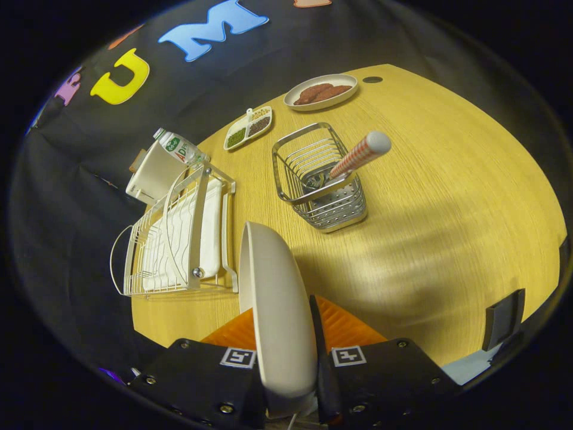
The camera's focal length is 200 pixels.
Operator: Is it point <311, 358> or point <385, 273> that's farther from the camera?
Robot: Point <385, 273>.
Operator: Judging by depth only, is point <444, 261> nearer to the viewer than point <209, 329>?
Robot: Yes.
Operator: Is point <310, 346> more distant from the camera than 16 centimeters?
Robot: No.
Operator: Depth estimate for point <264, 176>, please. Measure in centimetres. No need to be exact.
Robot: Roughly 36 centimeters.
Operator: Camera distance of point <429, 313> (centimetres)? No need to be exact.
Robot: Roughly 14 centimeters.
